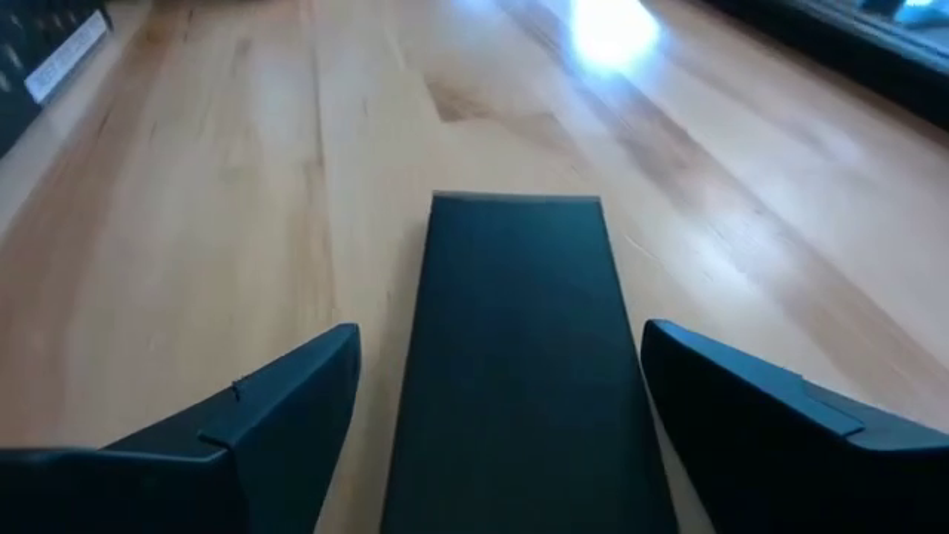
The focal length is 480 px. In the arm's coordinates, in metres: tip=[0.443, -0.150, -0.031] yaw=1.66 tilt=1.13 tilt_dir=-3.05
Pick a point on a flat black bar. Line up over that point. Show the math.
Flat black bar: pixel (518, 297)
Spot straight below the gripper: (519, 350)
Error right in the image ≈ 0.000 m
Error up in the image ≈ 0.008 m
Image right, in the arm's axes = (cos(yaw), sin(yaw)) = (cos(1.66), sin(1.66)) = (-0.089, 0.996)
Image up, in the arm's axes = (-sin(yaw), cos(yaw)) = (-0.996, -0.089)
Move = error right × image right + error up × image up = 0.000 × (-0.089, 0.996) + 0.008 × (-0.996, -0.089) = (-0.008, -0.001) m
Target = tip + move = (0.443, -0.150) + (-0.008, -0.001) = (0.435, -0.151) m
Distance to move = √((-0.008)² + (-0.001)²) = 0.008 m
Lined up already (within 0.02 m)? 0.008 < 0.02, so yes
